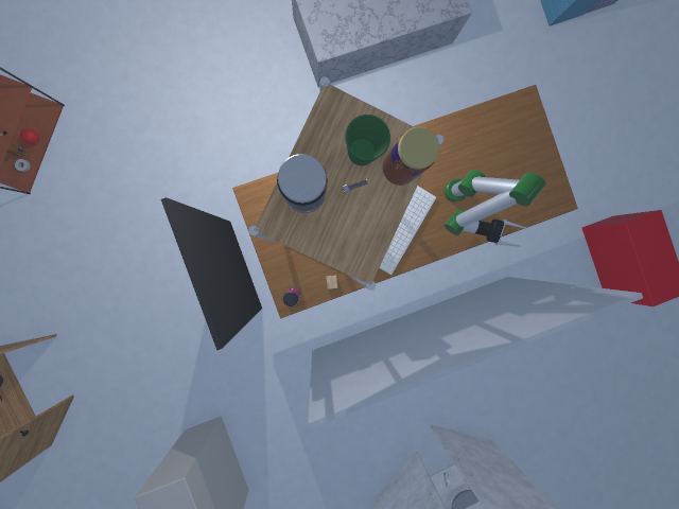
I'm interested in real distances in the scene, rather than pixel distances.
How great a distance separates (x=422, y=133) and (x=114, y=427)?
237.6cm

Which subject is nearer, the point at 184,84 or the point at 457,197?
the point at 457,197

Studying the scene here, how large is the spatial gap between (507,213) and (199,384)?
1898 mm

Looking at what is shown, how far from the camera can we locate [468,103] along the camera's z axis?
6.894ft

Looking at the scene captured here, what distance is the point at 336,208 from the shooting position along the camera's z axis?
2.199 feet

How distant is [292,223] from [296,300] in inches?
21.84

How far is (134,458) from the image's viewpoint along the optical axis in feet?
6.474

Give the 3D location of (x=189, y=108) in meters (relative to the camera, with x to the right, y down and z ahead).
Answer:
(-0.894, -0.869, 1.989)

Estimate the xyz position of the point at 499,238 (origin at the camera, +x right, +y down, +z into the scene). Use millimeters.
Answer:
(593, -61, 1241)

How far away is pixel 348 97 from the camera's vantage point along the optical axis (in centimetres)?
67.1

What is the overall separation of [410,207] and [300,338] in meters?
1.129

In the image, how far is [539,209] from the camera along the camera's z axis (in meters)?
1.366

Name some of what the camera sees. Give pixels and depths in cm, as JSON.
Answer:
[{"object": "jar", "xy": [411, 156], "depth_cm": 54.2}, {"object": "cup", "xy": [366, 139], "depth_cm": 66.8}]

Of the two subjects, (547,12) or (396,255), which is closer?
(396,255)

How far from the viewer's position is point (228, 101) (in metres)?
2.004

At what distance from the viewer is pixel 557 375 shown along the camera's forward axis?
2144 mm

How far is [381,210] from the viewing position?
2.218 ft

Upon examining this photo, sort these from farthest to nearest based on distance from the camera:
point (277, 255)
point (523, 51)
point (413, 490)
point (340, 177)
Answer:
1. point (523, 51)
2. point (413, 490)
3. point (277, 255)
4. point (340, 177)
